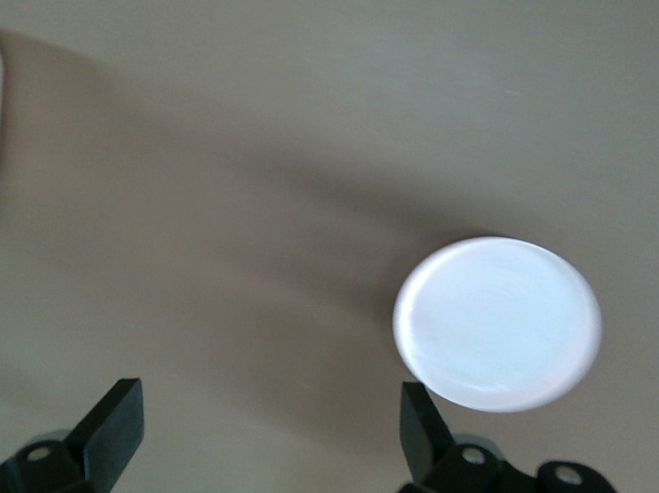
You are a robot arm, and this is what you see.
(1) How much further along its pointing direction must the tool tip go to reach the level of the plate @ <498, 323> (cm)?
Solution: 27.1
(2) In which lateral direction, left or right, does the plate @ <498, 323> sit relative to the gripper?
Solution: right
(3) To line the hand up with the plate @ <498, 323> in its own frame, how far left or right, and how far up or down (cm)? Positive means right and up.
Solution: 20.9, -6.5
